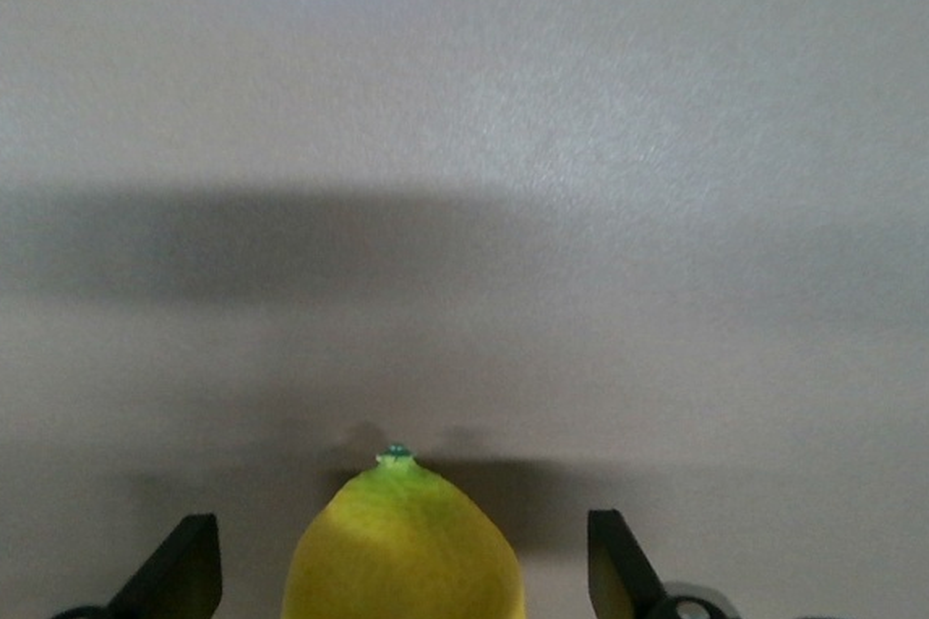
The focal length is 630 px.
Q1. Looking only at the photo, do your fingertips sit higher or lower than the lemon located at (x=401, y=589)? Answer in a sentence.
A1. In the photo, the fingertips appear higher than the lemon located at (x=401, y=589).

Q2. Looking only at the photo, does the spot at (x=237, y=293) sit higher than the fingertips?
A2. Yes.

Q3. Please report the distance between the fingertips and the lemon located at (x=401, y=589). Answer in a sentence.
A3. The lemon located at (x=401, y=589) is 0.034 metres away.

